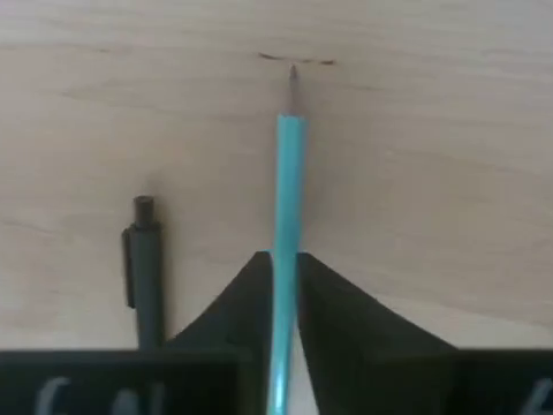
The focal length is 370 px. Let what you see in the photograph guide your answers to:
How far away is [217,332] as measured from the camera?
0.061 m

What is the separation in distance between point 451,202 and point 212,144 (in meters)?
0.071

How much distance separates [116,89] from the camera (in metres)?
0.107

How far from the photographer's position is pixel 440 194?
11.0cm

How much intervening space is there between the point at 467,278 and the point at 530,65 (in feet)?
0.203

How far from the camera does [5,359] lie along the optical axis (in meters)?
0.032

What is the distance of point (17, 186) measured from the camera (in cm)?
12.1

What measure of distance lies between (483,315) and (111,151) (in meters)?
0.129

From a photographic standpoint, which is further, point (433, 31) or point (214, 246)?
point (214, 246)

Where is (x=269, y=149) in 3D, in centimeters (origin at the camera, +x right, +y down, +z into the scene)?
(-0.2, -1.7, 11.0)

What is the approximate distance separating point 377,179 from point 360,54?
0.034 meters

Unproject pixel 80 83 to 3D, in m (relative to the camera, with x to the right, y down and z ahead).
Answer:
(-0.058, -0.037, 0.107)

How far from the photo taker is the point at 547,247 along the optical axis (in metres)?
0.113

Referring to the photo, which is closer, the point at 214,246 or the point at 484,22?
the point at 484,22

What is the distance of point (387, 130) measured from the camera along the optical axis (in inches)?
4.13

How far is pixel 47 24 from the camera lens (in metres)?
0.102

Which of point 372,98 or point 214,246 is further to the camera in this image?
point 214,246
